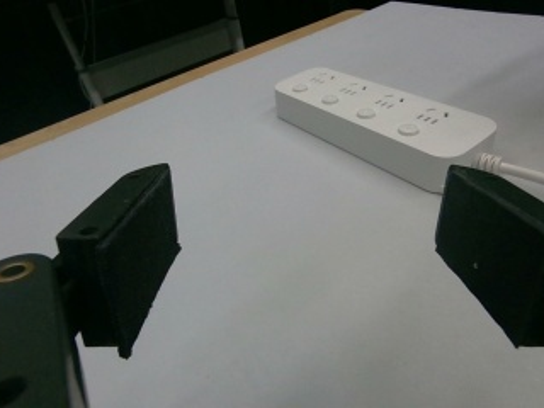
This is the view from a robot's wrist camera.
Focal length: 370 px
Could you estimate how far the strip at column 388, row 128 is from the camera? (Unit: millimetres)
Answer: About 285 mm
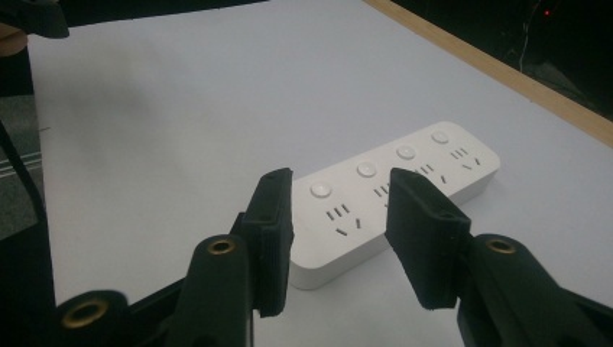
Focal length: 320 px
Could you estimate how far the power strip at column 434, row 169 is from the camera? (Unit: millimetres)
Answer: About 252 mm
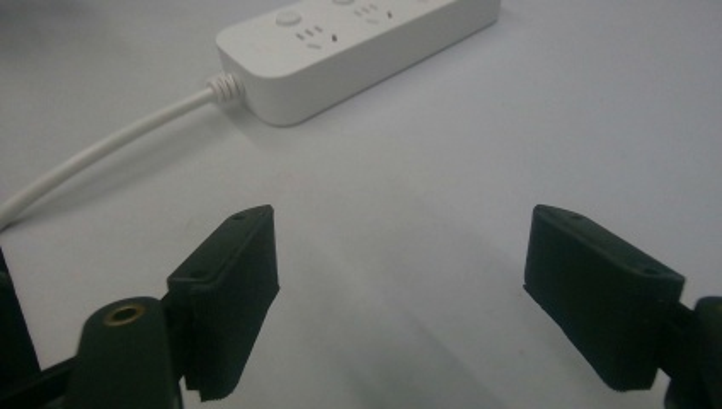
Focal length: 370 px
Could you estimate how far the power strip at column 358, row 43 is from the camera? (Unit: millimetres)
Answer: About 202 mm
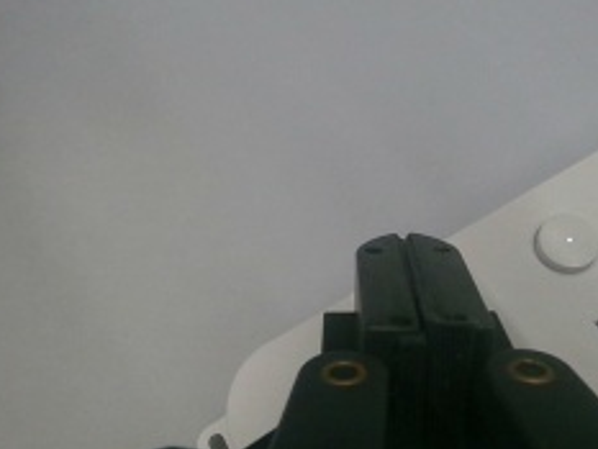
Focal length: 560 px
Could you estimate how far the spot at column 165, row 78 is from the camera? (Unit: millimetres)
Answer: About 218 mm
